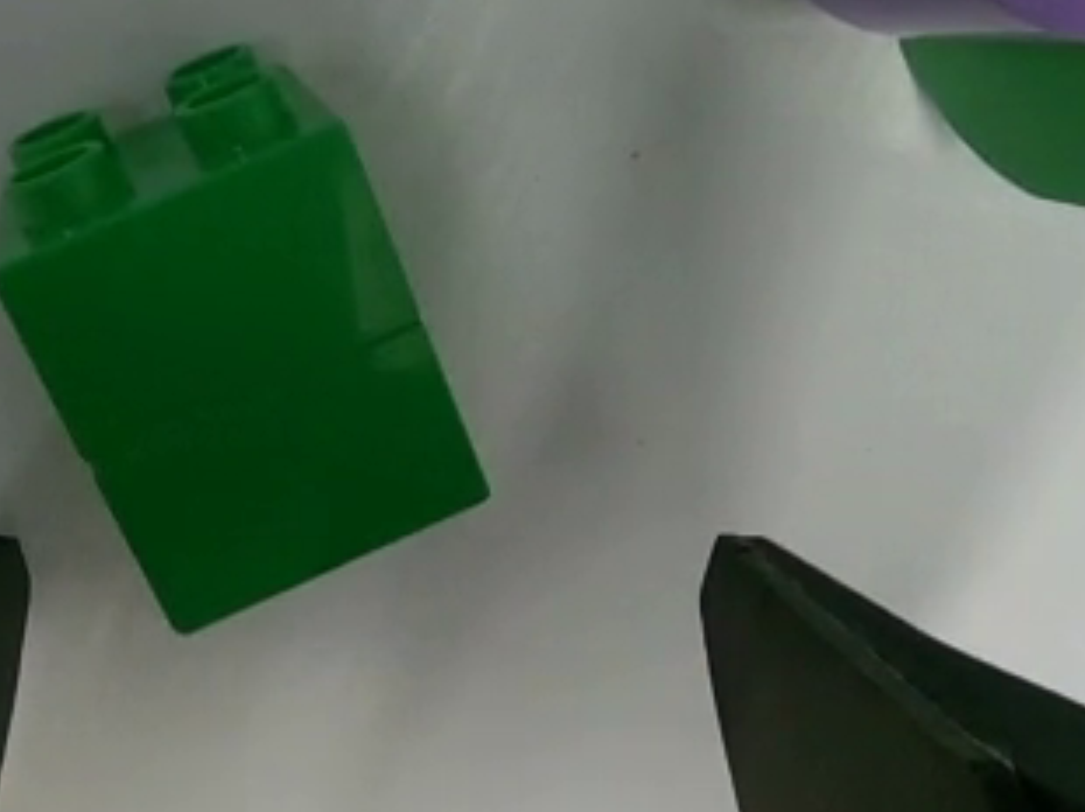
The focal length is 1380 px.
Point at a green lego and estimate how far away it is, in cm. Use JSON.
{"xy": [197, 278], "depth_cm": 11.2}
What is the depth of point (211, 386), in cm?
11.5
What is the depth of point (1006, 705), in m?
0.097
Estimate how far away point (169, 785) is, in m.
0.168
